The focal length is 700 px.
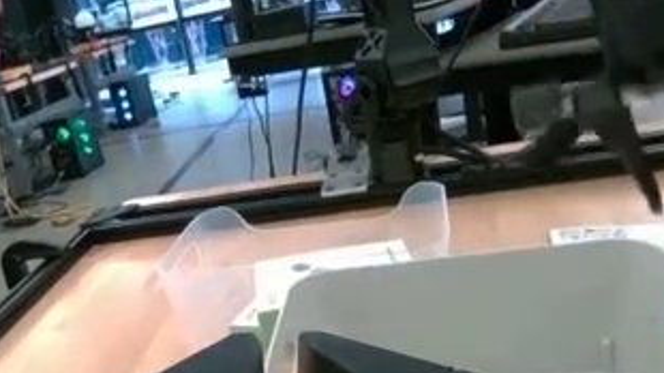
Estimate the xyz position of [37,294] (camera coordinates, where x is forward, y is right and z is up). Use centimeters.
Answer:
(69.2, -31.2, -11.4)

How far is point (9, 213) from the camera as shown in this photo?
3590 mm

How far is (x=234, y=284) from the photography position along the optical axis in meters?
0.65

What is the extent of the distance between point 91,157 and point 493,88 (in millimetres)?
3230

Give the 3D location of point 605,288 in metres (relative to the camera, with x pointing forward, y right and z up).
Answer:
(0.429, 0.154, -0.060)

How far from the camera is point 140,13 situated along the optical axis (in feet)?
14.73

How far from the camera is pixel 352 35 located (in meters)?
1.33

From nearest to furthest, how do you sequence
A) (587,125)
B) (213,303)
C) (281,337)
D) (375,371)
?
(375,371), (281,337), (587,125), (213,303)

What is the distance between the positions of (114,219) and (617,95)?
58.7 cm

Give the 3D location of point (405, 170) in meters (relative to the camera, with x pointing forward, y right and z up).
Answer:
(0.789, 0.077, 0.016)

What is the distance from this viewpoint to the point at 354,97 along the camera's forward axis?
781mm

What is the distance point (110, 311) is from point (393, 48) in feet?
1.25

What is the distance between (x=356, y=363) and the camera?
0.08 m

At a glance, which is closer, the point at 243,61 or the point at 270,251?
the point at 270,251

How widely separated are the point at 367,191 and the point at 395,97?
0.11 meters

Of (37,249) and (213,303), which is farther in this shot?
(37,249)

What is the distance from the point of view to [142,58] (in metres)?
4.55

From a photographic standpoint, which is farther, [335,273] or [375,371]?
[335,273]

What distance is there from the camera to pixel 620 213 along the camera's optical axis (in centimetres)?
68.1

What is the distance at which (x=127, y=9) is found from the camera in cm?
448.0

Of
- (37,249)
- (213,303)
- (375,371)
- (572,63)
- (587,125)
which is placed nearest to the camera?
(375,371)

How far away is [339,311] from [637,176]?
0.780 ft

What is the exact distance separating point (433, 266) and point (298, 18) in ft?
3.53
